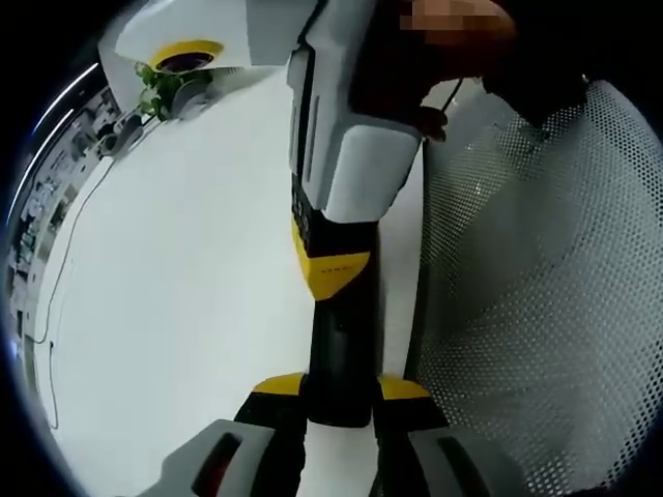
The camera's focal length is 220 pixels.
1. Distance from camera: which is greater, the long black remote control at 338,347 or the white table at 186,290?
The white table
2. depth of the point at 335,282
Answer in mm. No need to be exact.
101 mm
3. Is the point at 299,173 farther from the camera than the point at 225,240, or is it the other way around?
The point at 225,240
